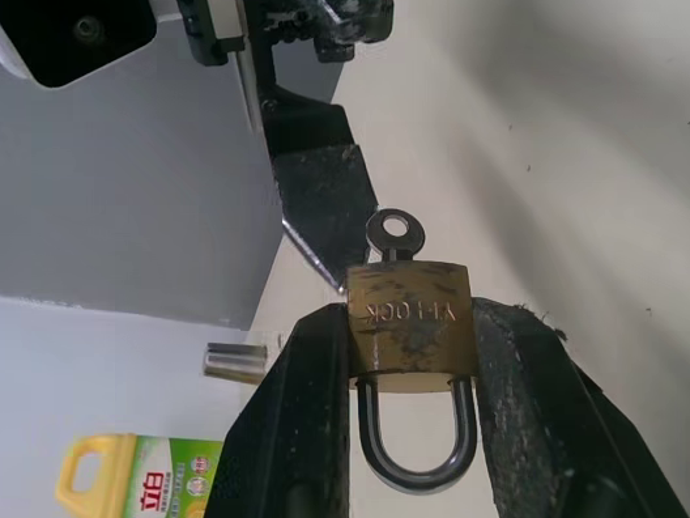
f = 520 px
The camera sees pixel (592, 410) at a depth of 6.3 cm.
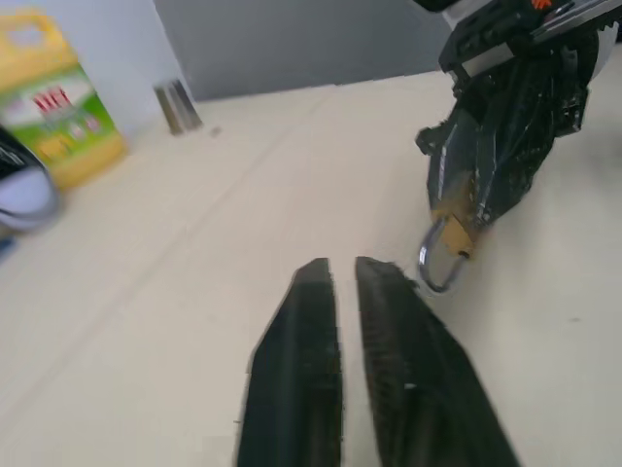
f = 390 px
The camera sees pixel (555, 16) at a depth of 13.6 cm.
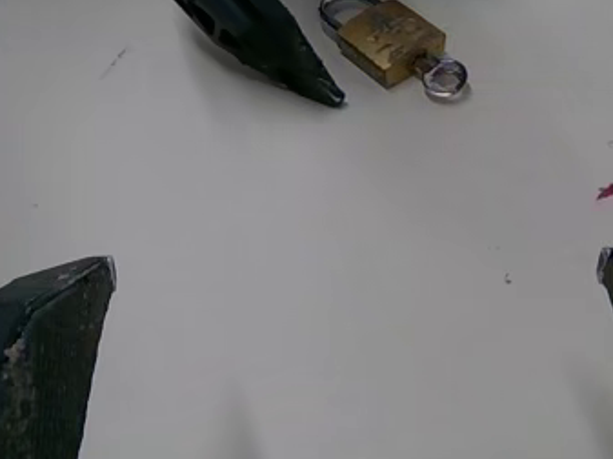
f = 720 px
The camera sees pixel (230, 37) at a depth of 19.2 cm.
